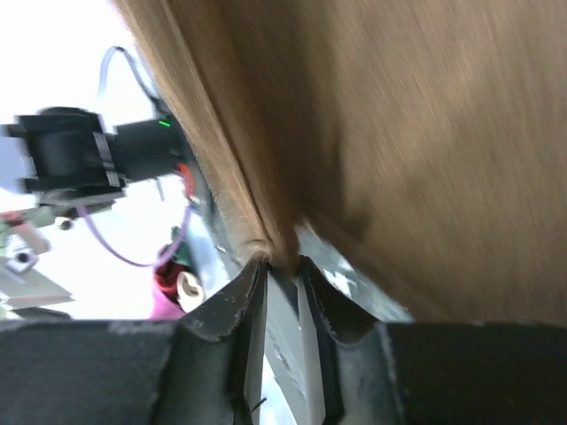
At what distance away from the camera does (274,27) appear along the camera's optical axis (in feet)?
0.424

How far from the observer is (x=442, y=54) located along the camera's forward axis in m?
0.077

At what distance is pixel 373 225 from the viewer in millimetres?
120

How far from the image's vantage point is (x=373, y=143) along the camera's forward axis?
0.106m

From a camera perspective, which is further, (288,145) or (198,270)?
(198,270)

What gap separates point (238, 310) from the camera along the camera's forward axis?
8.8cm

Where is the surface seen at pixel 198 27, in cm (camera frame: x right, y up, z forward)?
(-3.3, 6.9, 12.6)

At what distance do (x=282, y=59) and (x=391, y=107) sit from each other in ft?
0.185

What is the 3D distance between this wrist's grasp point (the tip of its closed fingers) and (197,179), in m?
0.223

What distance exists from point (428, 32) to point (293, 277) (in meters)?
0.101

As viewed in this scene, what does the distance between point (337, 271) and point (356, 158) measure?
2.17 inches

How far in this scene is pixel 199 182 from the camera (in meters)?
0.342

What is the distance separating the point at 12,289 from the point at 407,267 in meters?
0.807

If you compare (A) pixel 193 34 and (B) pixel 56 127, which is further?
(B) pixel 56 127

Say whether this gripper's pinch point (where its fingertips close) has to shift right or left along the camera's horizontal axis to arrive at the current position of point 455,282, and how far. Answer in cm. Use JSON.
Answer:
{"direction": "right", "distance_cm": 5.1}

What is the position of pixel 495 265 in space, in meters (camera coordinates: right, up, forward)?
(0.053, -0.012, 0.087)

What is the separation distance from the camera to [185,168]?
0.376 m

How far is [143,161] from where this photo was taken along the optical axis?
1.151 ft

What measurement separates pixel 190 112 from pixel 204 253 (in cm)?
38.9

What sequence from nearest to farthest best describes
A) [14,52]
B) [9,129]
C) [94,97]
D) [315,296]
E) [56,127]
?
[315,296]
[9,129]
[56,127]
[14,52]
[94,97]

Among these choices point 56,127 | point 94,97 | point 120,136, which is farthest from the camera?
point 94,97

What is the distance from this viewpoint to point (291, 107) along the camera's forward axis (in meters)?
0.137

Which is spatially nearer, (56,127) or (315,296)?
(315,296)

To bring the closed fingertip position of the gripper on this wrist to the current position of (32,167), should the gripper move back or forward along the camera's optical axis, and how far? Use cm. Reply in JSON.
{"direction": "forward", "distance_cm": 13.8}

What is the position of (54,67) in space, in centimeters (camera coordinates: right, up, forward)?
(-37.3, 23.8, 55.0)

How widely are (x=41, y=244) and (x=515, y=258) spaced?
36.91 inches

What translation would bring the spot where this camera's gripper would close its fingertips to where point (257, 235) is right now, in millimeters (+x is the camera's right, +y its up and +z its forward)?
(-11, 11, -5)
